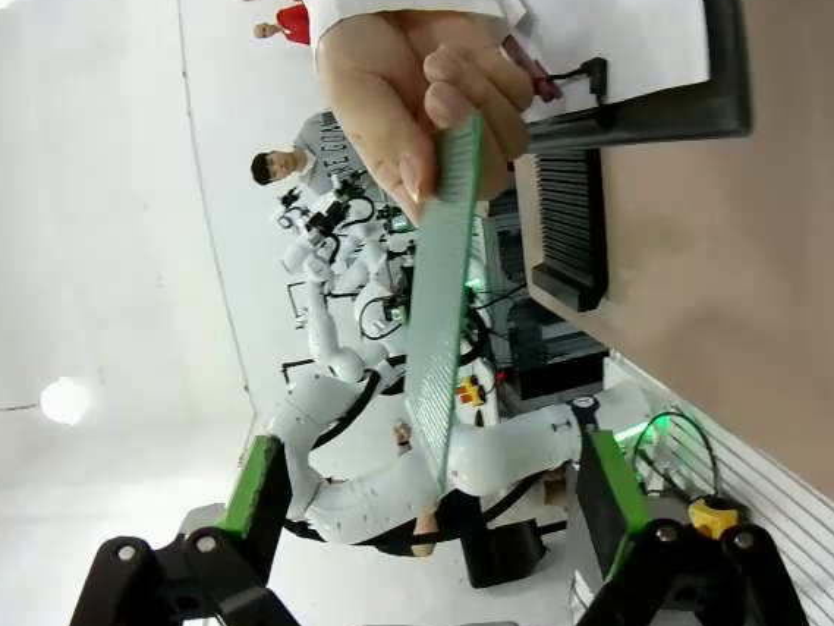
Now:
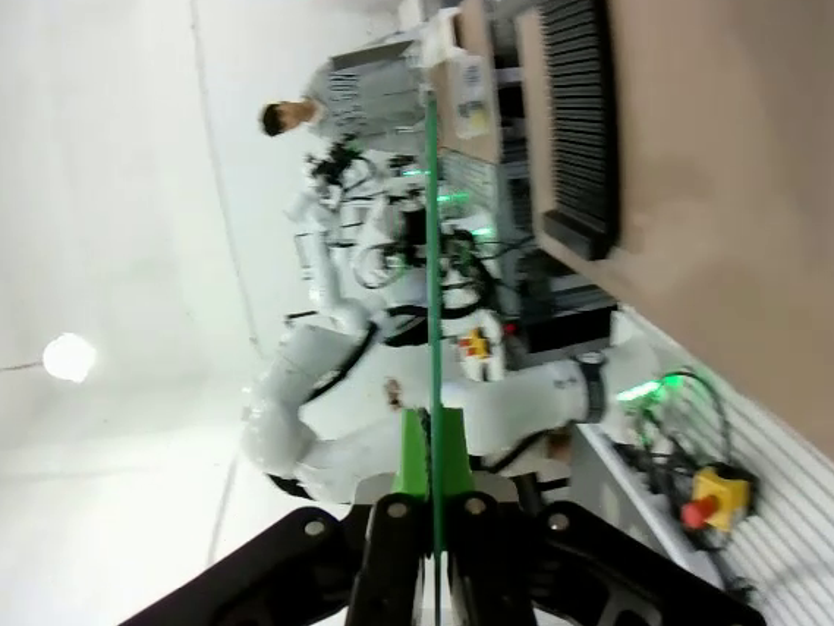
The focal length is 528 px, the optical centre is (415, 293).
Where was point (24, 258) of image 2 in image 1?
[17, 304]
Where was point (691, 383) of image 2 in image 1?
[679, 422]
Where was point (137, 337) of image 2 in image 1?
[129, 385]
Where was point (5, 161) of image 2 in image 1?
out of view
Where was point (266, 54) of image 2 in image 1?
[256, 104]
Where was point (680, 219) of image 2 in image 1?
[663, 272]
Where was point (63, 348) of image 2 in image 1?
[59, 391]
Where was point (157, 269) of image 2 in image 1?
[150, 317]
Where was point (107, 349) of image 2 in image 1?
[100, 396]
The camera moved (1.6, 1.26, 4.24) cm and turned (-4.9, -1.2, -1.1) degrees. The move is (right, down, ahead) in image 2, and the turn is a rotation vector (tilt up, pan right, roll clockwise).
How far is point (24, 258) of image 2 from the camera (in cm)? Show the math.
In image 1: (17, 304)
Lens distortion: too large to triangulate
Depth by eye ≈ 428.2 cm
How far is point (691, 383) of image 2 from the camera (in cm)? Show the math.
In image 1: (679, 422)
Lens distortion: too large to triangulate
Depth by eye ≈ 76.0 cm
